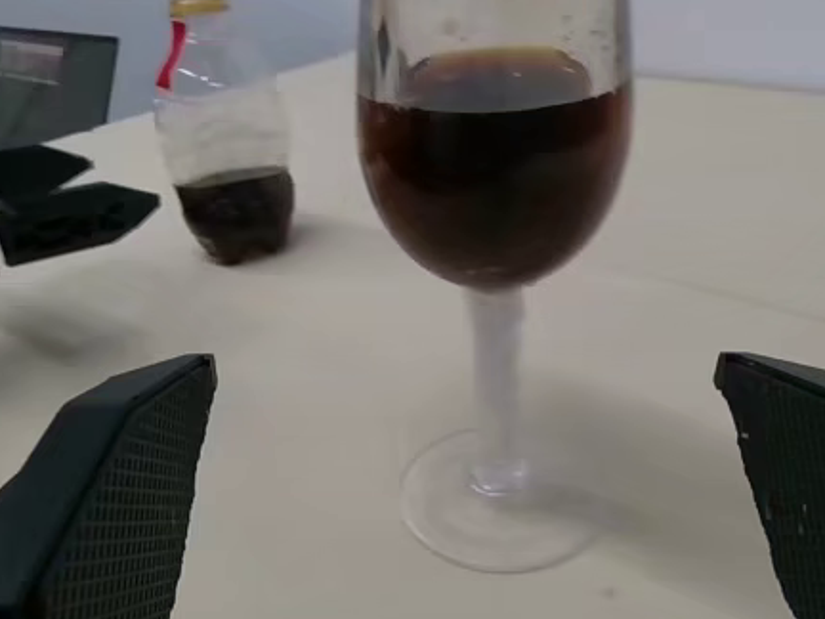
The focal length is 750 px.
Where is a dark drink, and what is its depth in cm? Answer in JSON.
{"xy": [239, 211], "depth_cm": 41.3}
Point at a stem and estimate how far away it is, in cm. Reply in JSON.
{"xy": [499, 472], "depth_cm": 25.9}
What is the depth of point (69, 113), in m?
0.952
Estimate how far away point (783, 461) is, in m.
0.088
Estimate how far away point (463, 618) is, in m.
0.219
